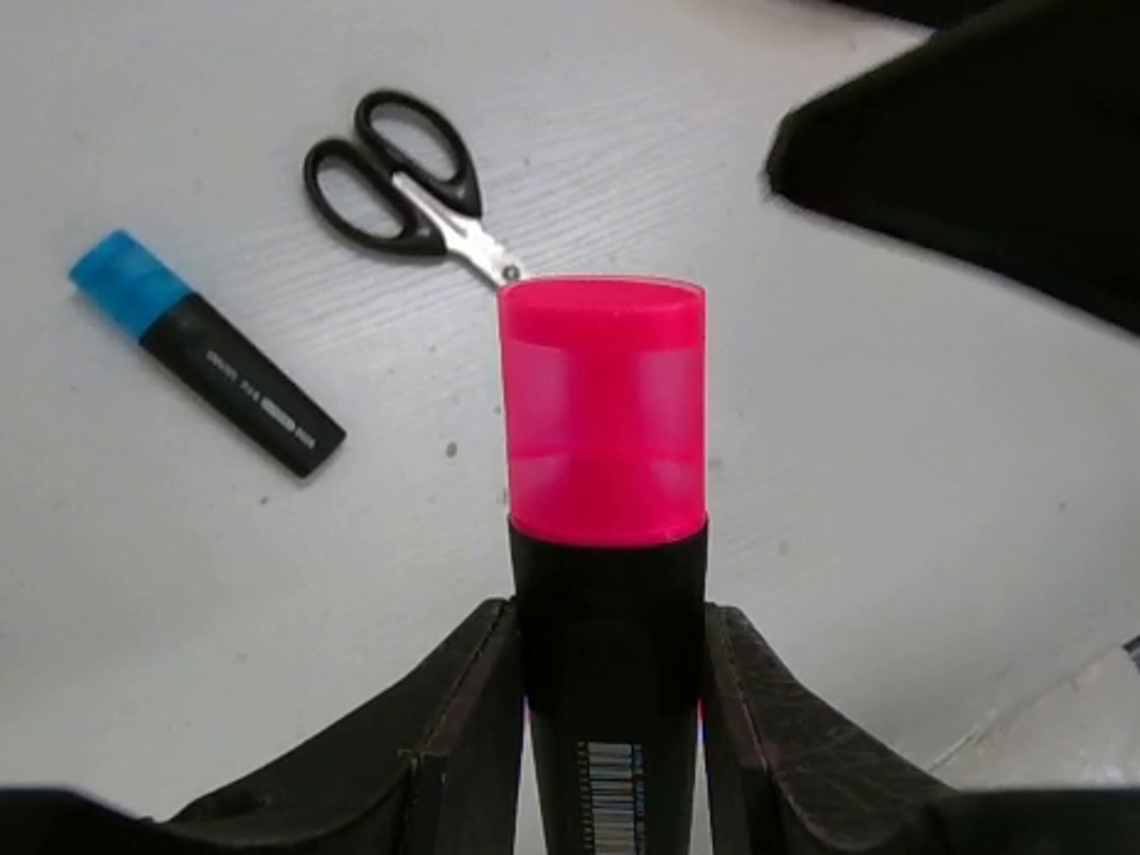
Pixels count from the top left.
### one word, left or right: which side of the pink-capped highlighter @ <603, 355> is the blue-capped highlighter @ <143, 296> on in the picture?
Left.

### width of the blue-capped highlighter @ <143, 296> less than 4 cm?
Yes.

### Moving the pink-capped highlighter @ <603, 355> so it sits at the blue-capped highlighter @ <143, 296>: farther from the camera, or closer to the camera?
Farther.

